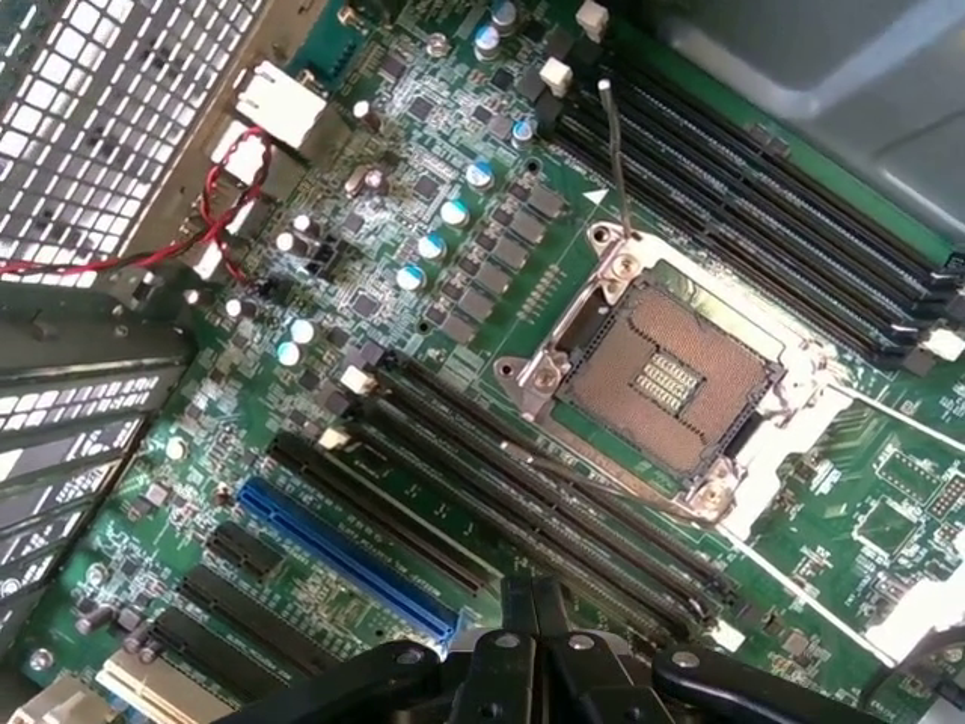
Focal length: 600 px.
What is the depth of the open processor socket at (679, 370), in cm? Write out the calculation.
True span ≈ 6.7 cm
Opposite edges: (628, 447), (739, 283)
Apparent span = √((739 - 628)² + (447 - 283)²) = 198 px
Distance = focal length · true span / apparent span = 600 · 6.7 / 198 = 20.3 cm
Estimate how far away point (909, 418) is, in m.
0.201
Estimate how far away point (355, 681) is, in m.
0.092
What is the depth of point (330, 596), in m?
0.219
